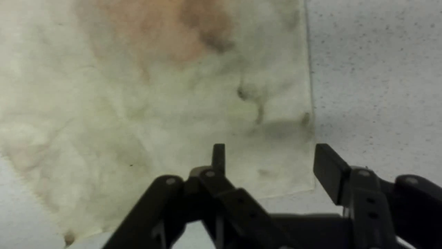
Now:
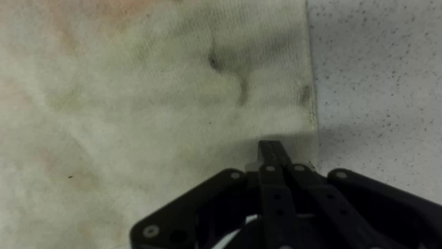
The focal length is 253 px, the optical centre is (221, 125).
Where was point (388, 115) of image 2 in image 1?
[371, 137]
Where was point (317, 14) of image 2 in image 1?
[317, 64]
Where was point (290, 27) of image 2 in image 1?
[296, 73]
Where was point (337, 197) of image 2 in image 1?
on the gripper
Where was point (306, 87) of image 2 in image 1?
[307, 113]
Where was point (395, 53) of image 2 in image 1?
[376, 93]
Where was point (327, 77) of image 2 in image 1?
[323, 107]
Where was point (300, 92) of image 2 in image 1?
[302, 117]
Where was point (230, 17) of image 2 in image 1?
[254, 65]
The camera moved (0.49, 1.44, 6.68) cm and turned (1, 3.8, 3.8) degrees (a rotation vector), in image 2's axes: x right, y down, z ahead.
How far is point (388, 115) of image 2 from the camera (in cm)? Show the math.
In image 1: (371, 137)
Lens distortion: small
Corrected for the turn = (371, 137) rotated by (-1, -3.8, -3.8) degrees = (350, 132)
Parallax in x = 350 - 388 = -38 px
Pixels from centre = 350 - 221 = 129 px
Depth = (focal length · move right - pixels from centre · move ahead) / parallax = (253 · 0.49 - 129 · 6.68) / (-38) = (123.97 - 861.72) / (-38) = -737.75 / (-38) = 19.4 cm
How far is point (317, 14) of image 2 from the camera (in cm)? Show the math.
In image 1: (317, 64)
Lens distortion: small
Corrected for the turn = (317, 64) rotated by (-1, -3.8, -3.8) degrees = (294, 64)
Parallax in y = 64 - 14 = 50 px
Pixels from centre = 64 - 125 = -61 px
Depth = (focal length · move down - pixels from centre · move ahead) / parallax = (253 · 1.44 - (-61) · 6.68) / 50 = (364.32 - (-407.48)) / 50 = 771.8 / 50 = 15.4 cm
